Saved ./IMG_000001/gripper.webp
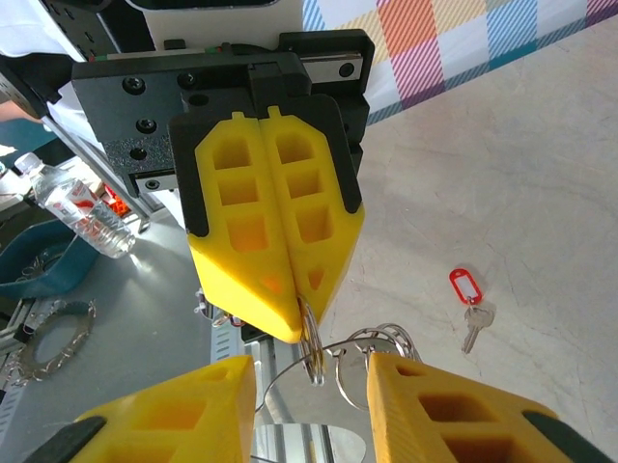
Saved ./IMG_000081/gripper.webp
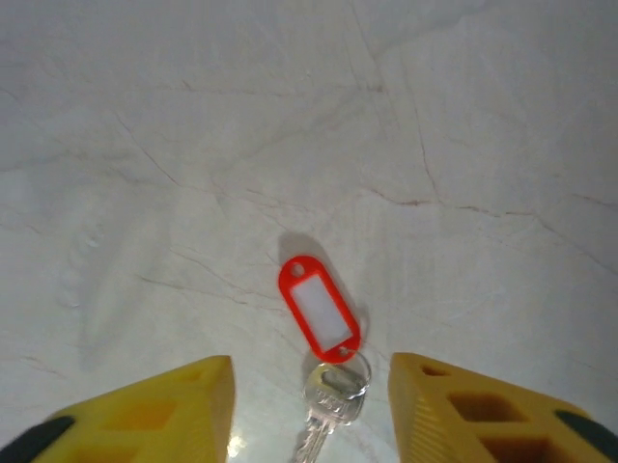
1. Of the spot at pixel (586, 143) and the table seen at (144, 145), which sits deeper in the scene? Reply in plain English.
The table seen at (144, 145), by depth.
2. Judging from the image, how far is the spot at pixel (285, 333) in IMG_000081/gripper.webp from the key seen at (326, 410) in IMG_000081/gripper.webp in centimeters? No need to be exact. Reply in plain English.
That's roughly 4 cm.
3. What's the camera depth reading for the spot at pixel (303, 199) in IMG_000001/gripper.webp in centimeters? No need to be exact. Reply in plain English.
It's about 11 cm away.
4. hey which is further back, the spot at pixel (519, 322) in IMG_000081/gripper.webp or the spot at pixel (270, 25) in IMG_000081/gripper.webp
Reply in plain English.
Looks like the spot at pixel (270, 25) in IMG_000081/gripper.webp.
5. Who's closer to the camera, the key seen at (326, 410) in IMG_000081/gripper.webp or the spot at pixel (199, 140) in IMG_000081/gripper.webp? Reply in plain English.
The key seen at (326, 410) in IMG_000081/gripper.webp is nearer the lens.
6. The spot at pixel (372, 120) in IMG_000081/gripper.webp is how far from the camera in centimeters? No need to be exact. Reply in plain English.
About 17 cm from the camera.
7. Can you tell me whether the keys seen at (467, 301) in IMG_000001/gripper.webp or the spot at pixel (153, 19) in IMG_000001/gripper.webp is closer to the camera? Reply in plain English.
The spot at pixel (153, 19) in IMG_000001/gripper.webp is the nearer one.
